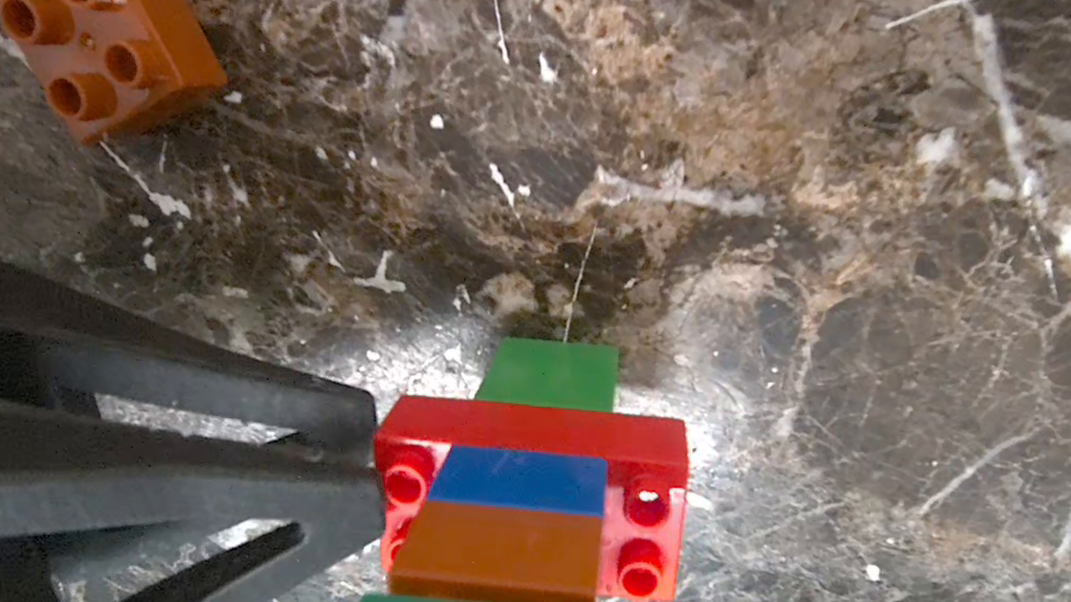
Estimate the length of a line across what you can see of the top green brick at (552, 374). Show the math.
True size ~ 3.1 cm
Edges: (488, 369), (616, 379)
Size in pixels = sqrt((616 - 488)**2 + (379 - 369)**2) = 128 px
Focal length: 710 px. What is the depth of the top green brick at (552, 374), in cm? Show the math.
Distance from the camera = focal length * true size / size in pixels = 710 * 3.1 / 128 = 17.2 cm
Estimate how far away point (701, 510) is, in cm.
21.1
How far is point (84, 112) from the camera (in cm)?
15.8
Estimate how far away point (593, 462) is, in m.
0.136
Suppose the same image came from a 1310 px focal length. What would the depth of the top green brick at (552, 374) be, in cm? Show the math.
Distance from the camera = focal length * true size / size in pixels = 1310 * 3.1 / 128 = 31.7 cm
